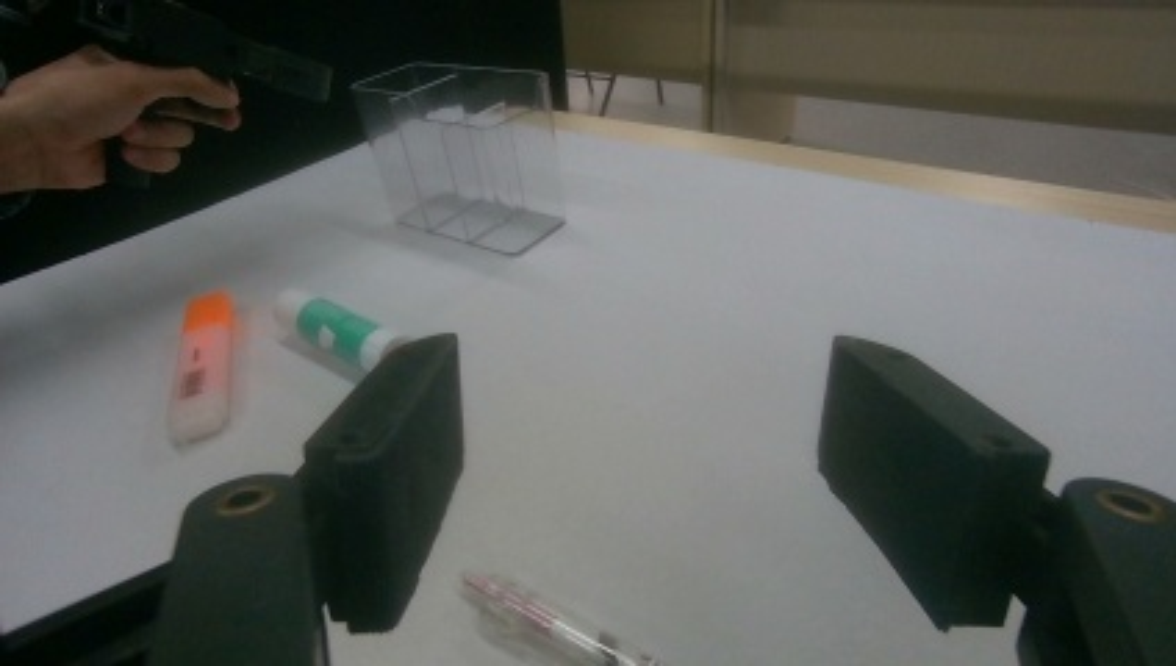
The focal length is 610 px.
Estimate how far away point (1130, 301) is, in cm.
30.1
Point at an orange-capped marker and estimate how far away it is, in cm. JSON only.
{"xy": [198, 409], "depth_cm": 28.5}
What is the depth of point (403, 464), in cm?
7.3
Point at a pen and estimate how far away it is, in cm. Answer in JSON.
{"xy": [525, 617], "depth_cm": 19.7}
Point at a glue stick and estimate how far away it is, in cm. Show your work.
Pixel: (339, 331)
Edges: (326, 348), (346, 308)
Span in the image = sqrt((346 - 326)^2 + (348 - 308)^2) = 45 px
Physical span: about 2.3 cm
Depth = focal length * physical span / span in the image = 610 * 2.3 / 45 = 31.2 cm
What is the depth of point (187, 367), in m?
0.308
